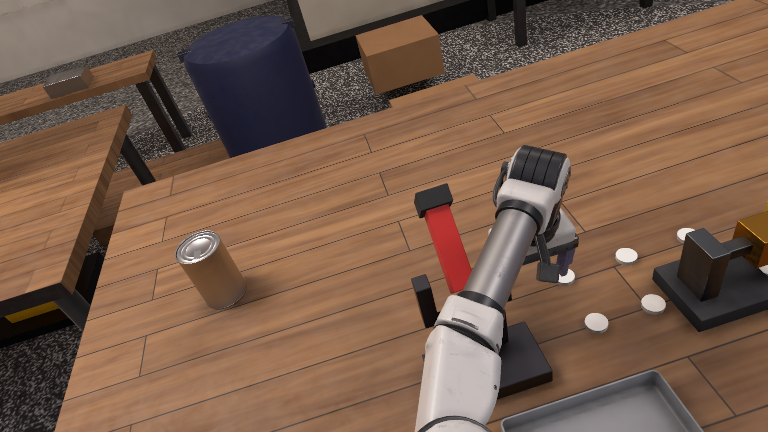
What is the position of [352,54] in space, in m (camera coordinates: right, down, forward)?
(-0.236, -1.209, 3.905)

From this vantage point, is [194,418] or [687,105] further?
[687,105]

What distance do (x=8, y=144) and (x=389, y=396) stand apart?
7.960 feet

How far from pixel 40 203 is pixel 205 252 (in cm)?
131.2

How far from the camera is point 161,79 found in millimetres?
3328

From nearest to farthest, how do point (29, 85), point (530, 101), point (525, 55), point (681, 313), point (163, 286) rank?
point (681, 313) < point (163, 286) < point (530, 101) < point (525, 55) < point (29, 85)

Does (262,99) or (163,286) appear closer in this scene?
(163,286)

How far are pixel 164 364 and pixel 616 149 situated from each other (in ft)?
3.47

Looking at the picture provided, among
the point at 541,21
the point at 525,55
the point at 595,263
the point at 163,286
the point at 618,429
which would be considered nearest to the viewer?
the point at 618,429

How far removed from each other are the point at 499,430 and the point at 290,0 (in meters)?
4.75

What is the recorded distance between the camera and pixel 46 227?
1793mm

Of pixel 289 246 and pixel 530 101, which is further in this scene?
pixel 530 101

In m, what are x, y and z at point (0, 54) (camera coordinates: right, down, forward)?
(-3.878, -1.633, 5.276)

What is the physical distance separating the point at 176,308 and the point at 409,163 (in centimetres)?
63.7

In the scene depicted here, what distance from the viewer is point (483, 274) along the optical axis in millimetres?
544

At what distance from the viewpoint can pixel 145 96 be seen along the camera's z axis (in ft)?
10.04

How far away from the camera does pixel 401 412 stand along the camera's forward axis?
820mm

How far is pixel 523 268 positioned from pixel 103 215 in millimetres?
2558

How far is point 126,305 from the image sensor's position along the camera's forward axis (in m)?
1.15

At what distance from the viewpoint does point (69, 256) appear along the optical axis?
1634mm

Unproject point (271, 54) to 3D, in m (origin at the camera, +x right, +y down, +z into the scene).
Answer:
(-0.531, -0.762, 2.461)

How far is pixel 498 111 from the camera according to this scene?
1.41 m

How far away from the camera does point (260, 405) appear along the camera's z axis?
88.5cm
